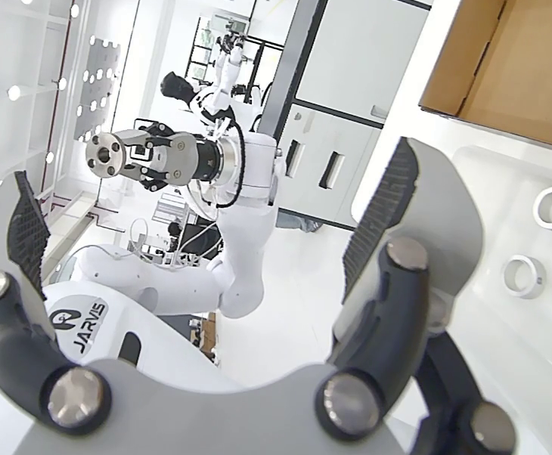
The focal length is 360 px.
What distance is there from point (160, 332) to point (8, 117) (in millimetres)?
5460

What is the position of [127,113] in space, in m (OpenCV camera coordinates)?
(-2.738, -1.969, 6.007)

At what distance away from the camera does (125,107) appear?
5957 mm

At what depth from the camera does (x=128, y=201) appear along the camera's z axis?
20.330ft

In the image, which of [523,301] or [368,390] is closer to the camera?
[368,390]

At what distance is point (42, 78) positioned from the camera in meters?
4.836

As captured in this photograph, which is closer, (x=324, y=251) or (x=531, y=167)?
(x=531, y=167)

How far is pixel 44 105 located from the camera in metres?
5.052

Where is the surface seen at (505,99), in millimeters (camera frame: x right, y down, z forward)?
(335, -184, 547)

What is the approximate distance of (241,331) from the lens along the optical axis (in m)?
4.719

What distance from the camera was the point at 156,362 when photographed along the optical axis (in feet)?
1.306

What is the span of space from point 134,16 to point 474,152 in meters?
6.446

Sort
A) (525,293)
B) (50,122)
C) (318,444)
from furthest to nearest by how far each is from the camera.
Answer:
(50,122) → (525,293) → (318,444)

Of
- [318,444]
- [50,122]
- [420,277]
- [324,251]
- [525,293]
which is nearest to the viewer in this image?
[318,444]

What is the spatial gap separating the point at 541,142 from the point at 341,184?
0.822 metres

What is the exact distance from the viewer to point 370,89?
3.618ft

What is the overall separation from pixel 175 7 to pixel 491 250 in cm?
639.2

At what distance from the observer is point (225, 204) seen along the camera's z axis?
0.558 metres

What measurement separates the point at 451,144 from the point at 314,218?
2.384 feet

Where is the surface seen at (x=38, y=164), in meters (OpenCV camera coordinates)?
(-3.959, -0.952, 5.390)

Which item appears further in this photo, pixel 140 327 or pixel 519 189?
pixel 519 189

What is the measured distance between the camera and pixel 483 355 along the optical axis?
0.521m

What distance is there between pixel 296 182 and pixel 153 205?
18.206 feet
